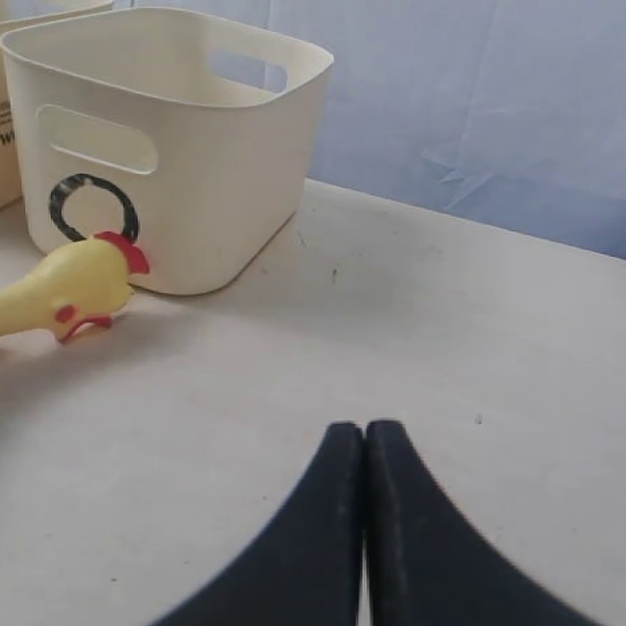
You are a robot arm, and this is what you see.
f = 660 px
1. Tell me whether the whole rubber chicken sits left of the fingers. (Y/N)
Y
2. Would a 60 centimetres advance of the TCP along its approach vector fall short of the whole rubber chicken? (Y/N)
N
